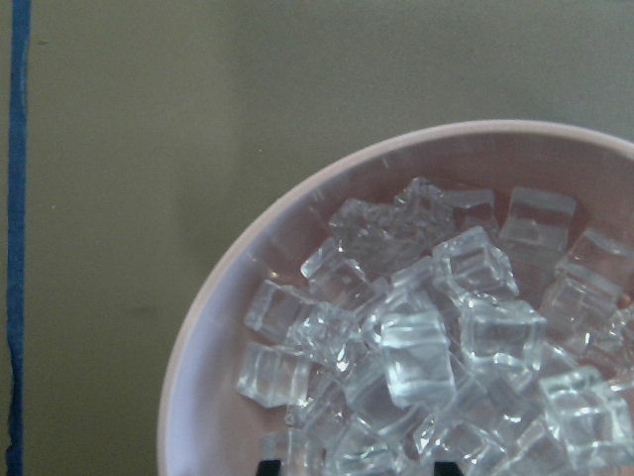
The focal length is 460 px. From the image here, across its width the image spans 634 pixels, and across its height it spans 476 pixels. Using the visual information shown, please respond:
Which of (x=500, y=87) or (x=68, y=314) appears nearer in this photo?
(x=500, y=87)

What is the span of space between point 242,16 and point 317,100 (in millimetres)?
55

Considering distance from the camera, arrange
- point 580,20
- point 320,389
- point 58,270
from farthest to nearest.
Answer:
point 58,270
point 580,20
point 320,389

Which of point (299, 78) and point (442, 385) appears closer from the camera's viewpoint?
point (442, 385)

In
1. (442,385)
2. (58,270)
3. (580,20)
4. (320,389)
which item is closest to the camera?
(442,385)

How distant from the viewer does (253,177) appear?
0.23 meters

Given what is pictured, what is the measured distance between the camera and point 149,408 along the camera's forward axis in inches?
9.65

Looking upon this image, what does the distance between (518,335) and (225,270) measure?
10.8 centimetres

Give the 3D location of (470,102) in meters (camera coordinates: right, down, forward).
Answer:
(0.074, -0.065, 0.222)

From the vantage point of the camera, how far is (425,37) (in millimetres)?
221

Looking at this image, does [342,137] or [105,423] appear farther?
[105,423]

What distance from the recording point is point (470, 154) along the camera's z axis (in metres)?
0.15

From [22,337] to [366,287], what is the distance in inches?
7.56

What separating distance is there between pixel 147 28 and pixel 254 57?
5.6cm

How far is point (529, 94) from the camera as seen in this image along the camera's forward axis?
0.22m

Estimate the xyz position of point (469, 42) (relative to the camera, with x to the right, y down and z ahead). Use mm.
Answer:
(72, -93, 220)

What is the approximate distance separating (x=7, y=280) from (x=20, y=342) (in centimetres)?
3.4

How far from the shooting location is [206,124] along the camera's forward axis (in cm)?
23.1

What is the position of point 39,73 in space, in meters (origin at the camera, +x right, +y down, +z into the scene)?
(-0.143, -0.083, 0.233)

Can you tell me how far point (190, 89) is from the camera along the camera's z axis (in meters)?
0.23

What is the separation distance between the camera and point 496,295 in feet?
0.56

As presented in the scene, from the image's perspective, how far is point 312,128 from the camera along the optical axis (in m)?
0.23

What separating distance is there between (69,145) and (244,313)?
0.14 m
